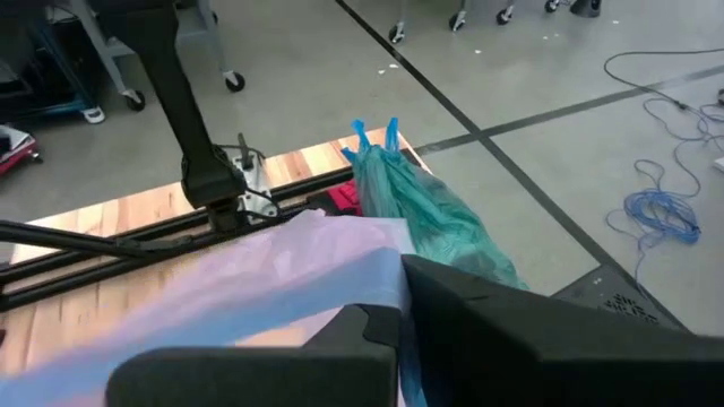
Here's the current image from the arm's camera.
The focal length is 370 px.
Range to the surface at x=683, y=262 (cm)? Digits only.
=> 154.4
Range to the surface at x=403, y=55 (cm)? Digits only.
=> 274.7
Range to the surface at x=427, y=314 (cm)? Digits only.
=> 6.9
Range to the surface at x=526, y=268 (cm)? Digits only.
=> 151.9
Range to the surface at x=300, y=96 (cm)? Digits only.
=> 238.1
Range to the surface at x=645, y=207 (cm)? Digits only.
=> 175.3
